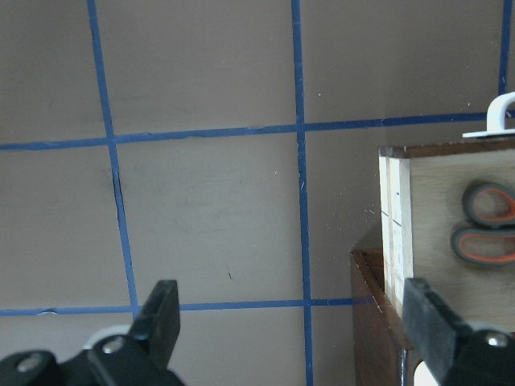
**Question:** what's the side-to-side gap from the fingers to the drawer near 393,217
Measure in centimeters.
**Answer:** 9.6 centimeters right.

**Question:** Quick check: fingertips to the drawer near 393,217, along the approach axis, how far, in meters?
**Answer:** 0.165 meters.

